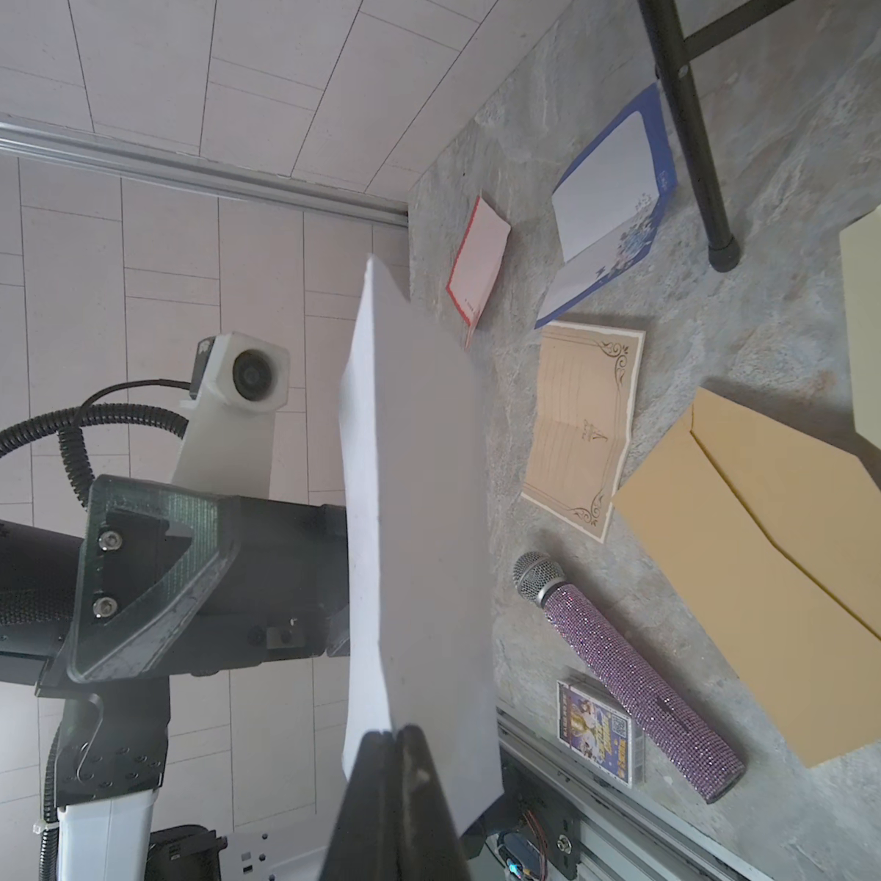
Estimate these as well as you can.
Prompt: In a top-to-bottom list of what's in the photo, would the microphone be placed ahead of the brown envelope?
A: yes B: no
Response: B

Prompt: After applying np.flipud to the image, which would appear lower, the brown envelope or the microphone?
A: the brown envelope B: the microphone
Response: A

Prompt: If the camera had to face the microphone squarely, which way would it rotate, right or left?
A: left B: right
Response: B

